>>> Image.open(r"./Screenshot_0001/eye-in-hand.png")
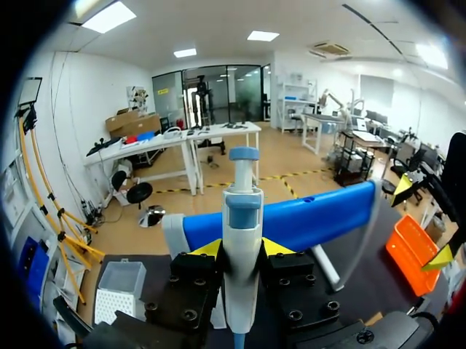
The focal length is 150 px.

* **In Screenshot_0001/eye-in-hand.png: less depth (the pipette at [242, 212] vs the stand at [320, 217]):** pipette
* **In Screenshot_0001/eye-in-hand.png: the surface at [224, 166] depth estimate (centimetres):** 250
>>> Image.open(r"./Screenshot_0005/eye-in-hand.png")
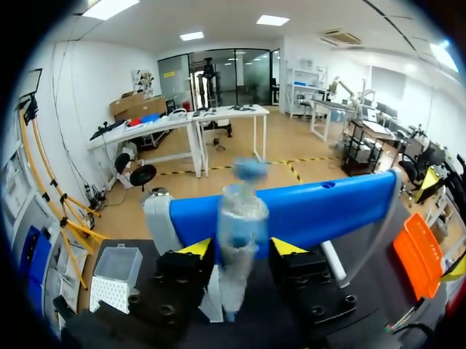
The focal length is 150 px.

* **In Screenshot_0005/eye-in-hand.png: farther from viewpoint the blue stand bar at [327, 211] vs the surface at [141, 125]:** surface at [141, 125]
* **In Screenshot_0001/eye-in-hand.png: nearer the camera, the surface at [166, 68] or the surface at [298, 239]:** surface at [298, 239]
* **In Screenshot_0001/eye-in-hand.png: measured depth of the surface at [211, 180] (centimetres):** 217
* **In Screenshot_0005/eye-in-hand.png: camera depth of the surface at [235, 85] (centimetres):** 467
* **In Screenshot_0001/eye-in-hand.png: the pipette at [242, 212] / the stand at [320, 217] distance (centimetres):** 11
